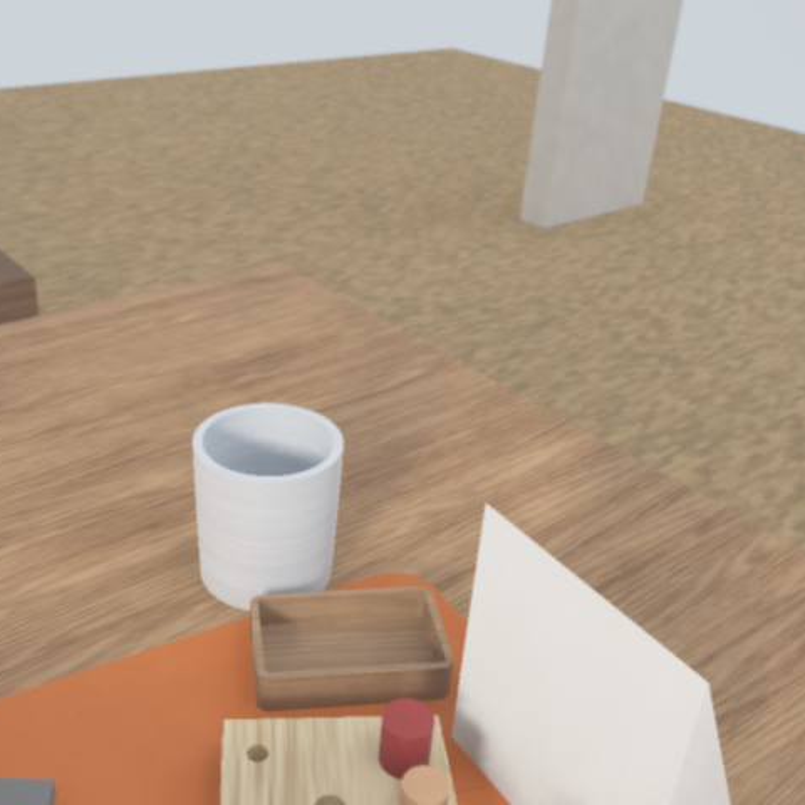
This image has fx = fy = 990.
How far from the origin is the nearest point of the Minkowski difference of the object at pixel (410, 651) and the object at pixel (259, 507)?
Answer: 7 mm.
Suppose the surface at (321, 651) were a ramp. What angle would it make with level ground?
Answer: 0°.
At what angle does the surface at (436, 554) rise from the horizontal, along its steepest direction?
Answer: 0°.
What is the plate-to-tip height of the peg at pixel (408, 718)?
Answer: 18 mm.
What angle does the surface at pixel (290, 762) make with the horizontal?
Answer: 0°.
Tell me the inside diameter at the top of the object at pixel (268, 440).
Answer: 52 mm.
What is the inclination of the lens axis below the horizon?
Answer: 29°.
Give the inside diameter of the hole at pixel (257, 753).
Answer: 7 mm.
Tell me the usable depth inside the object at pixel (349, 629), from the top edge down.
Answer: 13 mm.
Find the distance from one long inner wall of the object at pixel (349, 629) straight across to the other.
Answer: 38 mm.
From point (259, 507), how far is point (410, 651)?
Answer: 79 mm.
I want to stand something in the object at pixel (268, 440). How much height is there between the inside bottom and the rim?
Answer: 58 mm.
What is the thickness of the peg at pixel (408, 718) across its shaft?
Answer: 16 mm.
